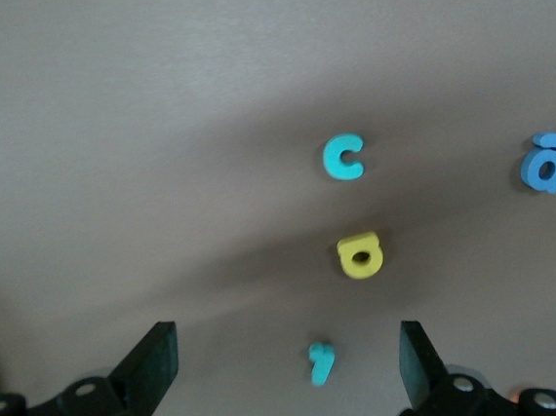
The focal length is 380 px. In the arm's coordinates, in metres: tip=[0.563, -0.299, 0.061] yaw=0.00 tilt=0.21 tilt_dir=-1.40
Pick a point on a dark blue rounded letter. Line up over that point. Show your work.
Dark blue rounded letter: pixel (547, 163)
Going straight down, the gripper lands at: (291, 259)
Gap right in the picture: about 0.150 m
Gap up in the picture: about 0.054 m
Picture right, in the arm's axes = (cos(yaw), sin(yaw)) = (cos(0.00), sin(0.00)) = (1.000, 0.000)
Picture up, in the arm's axes = (-sin(yaw), cos(yaw)) = (0.000, 1.000)
Move = gap right * picture right + gap up * picture up = 0.150 * (1.000, 0.000) + 0.054 * (0.000, 1.000) = (0.150, 0.054) m
Target = tip + move = (0.563, -0.299) + (0.150, 0.054) = (0.713, -0.245) m
Length of the move = sqrt(0.150^2 + 0.054^2) = 0.159 m
Lined up already (within 0.02 m)? 0.159 >= 0.02, so no
